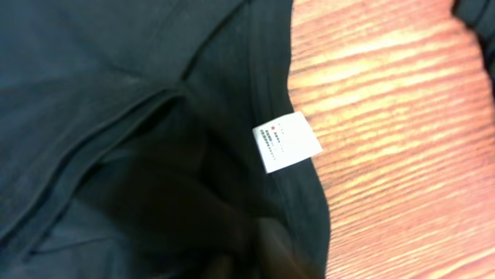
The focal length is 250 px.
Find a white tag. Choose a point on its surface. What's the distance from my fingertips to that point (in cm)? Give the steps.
Where the fingertips would meet: pixel (244, 230), depth ≈ 9.5 cm
White tag: pixel (288, 143), depth ≈ 14.8 cm
Ahead = object depth − fingertip depth = 14.8 − 9.5 = 5.3 cm
Right of the fingertips ≈ 2.5 cm
Down from the fingertips ≈ -3.2 cm
Distance = √(ahead² + right² + down²) = √(5.3² + 2.5² + (-3.2)²) = 6.7 cm
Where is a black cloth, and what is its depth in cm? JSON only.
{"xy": [143, 81], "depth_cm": 13.6}
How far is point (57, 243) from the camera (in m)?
0.14
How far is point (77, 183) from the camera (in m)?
0.14
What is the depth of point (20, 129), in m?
0.13
